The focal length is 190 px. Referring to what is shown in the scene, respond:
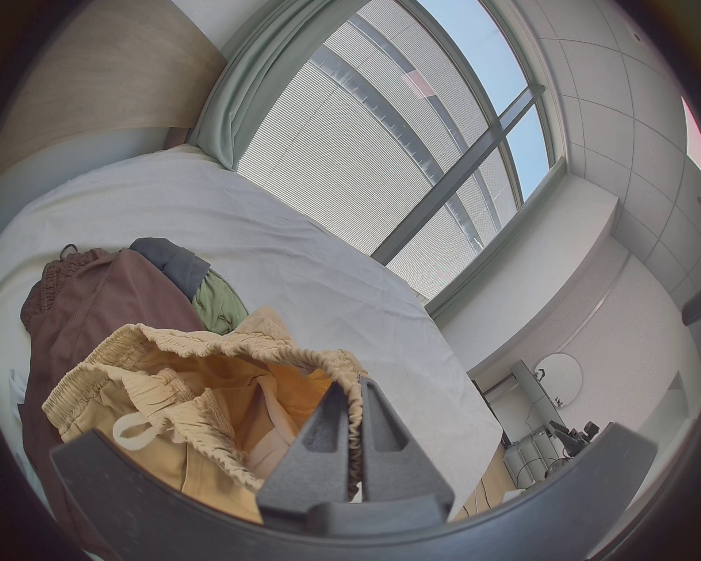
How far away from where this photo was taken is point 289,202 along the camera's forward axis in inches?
45.88

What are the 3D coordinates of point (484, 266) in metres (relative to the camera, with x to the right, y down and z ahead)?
(1.516, -0.158, 1.854)

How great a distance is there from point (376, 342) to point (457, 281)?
1.725 m

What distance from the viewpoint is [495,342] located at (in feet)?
5.186

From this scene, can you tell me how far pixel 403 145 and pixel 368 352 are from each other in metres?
1.357

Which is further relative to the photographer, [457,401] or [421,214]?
[421,214]

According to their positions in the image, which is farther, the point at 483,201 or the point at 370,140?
the point at 483,201

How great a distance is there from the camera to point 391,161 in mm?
1196

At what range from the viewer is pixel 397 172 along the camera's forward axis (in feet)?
4.139

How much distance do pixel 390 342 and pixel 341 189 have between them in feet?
3.431

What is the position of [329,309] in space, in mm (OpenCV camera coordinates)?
(-63, 87, 559)

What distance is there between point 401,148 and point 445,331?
1892 mm

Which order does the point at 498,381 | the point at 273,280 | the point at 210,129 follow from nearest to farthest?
the point at 273,280 → the point at 210,129 → the point at 498,381

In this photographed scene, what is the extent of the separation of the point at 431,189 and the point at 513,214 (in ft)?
4.205

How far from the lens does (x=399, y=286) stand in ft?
4.753

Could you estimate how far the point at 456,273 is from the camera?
6.561 feet

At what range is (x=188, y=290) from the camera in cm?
24.2

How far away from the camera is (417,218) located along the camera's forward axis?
1460 millimetres

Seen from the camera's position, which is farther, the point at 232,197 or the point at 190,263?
the point at 232,197

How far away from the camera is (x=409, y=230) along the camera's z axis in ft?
4.882

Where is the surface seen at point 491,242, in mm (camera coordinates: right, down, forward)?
(1543, -419, 1740)

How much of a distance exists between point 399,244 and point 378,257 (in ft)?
0.691

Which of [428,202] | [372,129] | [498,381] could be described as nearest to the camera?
[372,129]
